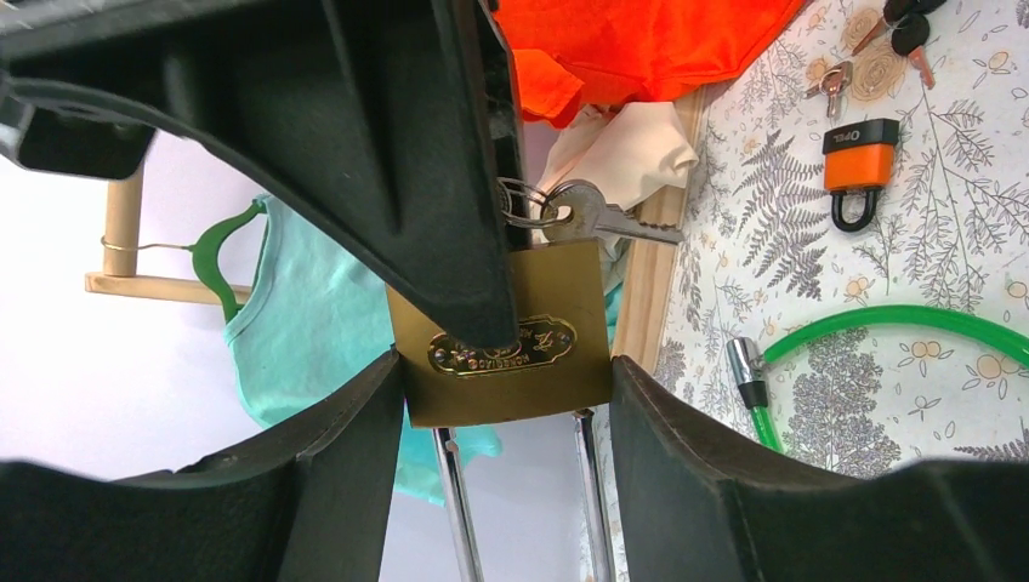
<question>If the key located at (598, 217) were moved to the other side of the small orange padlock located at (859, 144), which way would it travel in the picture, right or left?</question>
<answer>Right</answer>
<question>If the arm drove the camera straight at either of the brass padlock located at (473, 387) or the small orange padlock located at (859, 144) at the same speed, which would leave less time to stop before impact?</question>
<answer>The brass padlock</answer>
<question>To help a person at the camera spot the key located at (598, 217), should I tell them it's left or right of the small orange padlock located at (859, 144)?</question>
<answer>Left</answer>
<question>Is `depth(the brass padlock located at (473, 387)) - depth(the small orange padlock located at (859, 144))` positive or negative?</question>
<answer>Negative</answer>
